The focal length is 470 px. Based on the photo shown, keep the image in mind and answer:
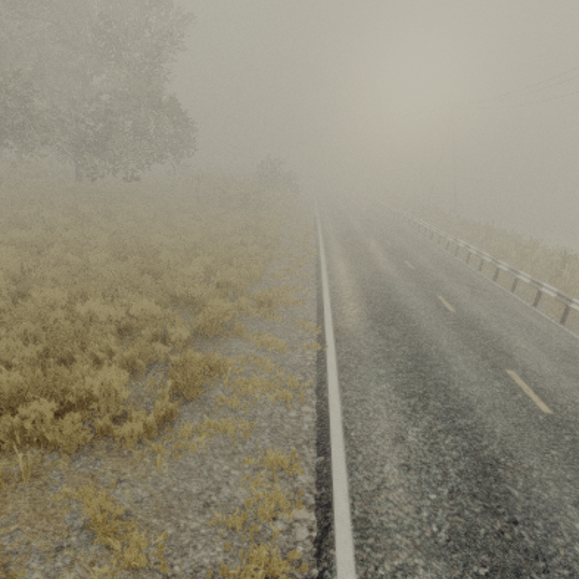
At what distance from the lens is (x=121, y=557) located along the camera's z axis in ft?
12.8

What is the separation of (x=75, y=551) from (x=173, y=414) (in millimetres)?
2412

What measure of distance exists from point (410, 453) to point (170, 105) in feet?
76.9

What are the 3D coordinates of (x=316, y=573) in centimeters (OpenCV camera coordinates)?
(24, 260, 401)

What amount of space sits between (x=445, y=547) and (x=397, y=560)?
577mm

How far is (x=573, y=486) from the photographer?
18.5 ft

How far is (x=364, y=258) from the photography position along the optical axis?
19793 mm

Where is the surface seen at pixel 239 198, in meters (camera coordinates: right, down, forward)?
(-3.27, -5.72, 31.65)

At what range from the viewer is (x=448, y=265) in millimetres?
21616

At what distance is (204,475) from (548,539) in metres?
3.77

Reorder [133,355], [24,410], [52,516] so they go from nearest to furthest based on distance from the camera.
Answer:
1. [52,516]
2. [24,410]
3. [133,355]

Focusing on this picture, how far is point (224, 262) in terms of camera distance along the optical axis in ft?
48.8

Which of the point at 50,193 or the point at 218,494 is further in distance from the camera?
the point at 50,193

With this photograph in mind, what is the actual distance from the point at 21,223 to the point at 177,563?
14663 mm

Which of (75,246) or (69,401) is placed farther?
(75,246)

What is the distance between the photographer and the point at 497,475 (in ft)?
18.6

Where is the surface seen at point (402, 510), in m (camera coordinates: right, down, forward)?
(1.23, 2.40, 4.83)

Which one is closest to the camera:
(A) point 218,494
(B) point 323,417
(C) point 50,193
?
(A) point 218,494

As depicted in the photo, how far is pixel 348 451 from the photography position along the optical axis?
5.84m

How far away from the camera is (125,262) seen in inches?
531

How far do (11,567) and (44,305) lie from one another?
19.4ft

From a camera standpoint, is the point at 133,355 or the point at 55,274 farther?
the point at 55,274
